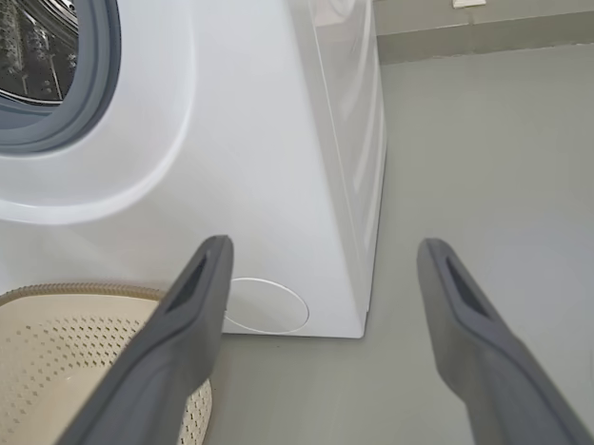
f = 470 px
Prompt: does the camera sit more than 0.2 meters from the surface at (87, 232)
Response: yes

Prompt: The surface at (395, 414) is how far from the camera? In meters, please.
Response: ~0.497 meters

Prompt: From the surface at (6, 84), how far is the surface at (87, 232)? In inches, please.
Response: ~8.1 inches

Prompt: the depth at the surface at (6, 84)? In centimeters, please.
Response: ~52.5 centimeters

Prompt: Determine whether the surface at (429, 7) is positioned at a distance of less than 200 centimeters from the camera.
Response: yes

